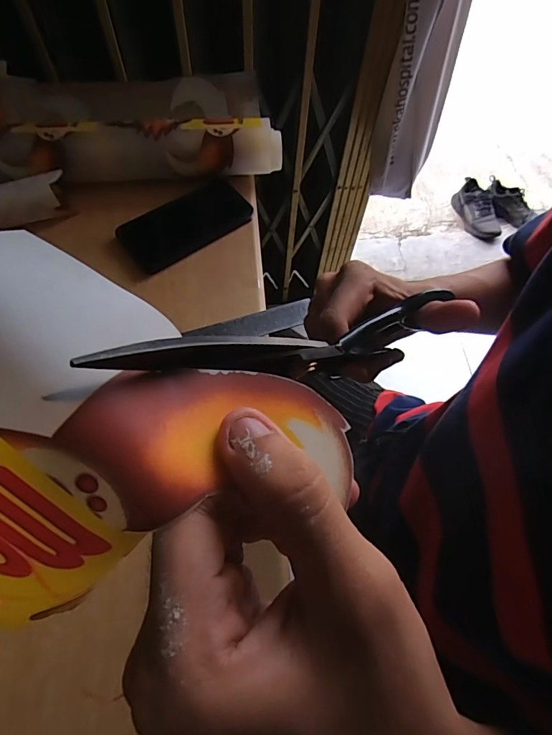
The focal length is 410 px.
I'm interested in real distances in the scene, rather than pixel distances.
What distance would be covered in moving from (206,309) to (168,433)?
0.356 m

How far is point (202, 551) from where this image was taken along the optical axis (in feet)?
0.332

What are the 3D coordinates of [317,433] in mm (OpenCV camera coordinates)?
(13, 20, 126)

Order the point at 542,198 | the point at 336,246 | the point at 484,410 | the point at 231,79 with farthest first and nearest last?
the point at 542,198, the point at 336,246, the point at 231,79, the point at 484,410

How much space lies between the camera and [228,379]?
0.413 ft

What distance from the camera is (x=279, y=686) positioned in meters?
0.092

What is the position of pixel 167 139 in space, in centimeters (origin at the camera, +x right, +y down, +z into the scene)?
(-12.7, -26.6, 48.2)

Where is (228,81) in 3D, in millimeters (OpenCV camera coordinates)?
(-66, -398, 575)

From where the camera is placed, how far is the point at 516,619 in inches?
9.05

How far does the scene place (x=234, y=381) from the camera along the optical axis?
12.6 cm

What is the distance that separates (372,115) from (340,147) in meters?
0.088

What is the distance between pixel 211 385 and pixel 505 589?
233 millimetres

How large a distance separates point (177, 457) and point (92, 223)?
478mm

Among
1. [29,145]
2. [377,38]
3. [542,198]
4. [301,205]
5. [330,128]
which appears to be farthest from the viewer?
[542,198]

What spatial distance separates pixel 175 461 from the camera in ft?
0.347

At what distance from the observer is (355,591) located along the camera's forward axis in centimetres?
9.9

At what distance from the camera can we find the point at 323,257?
3.870 feet

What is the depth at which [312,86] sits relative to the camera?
75.5 cm

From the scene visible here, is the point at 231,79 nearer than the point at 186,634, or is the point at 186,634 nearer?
the point at 186,634

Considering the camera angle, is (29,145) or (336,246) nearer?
(29,145)

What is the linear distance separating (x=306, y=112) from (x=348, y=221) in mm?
322

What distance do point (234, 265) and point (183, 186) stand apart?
131 millimetres

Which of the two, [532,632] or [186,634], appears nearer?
[186,634]
